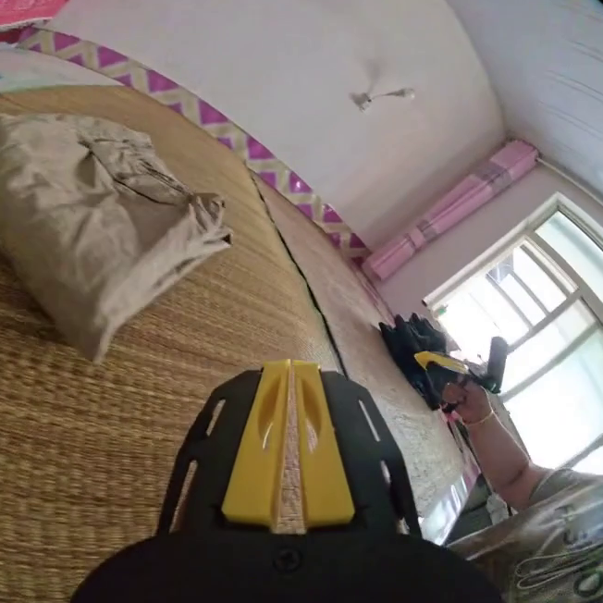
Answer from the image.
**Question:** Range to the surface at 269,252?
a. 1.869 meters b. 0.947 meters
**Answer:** b

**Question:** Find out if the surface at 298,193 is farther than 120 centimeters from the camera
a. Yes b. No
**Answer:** a

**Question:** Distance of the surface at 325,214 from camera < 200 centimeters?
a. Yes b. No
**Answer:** b

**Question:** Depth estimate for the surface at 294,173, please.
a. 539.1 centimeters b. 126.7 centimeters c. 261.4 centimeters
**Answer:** c

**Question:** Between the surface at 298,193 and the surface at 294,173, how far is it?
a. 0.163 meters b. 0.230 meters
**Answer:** b

